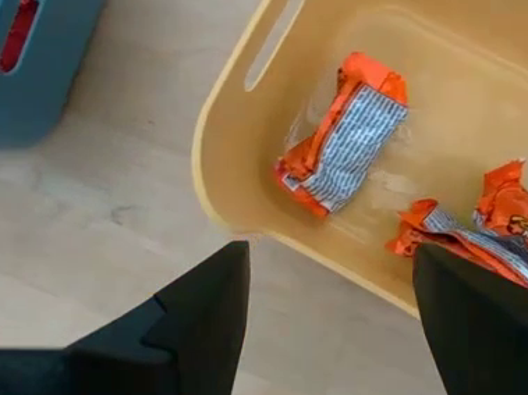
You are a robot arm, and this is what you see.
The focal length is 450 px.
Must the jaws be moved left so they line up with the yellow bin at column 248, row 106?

Yep.

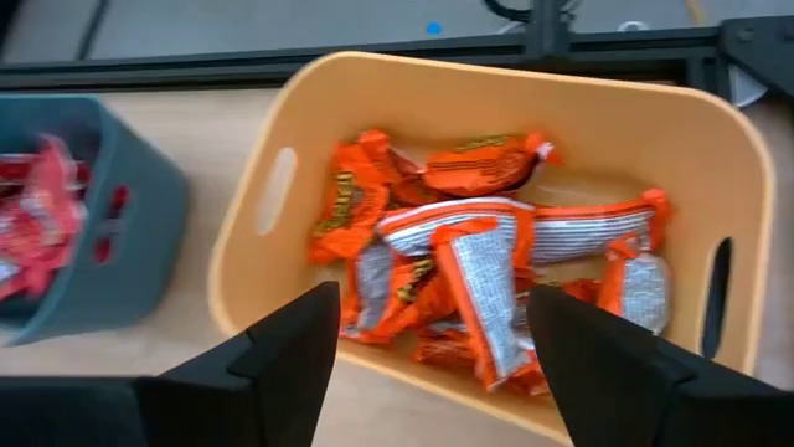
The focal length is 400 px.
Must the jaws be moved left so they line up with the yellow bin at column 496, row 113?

Nope.

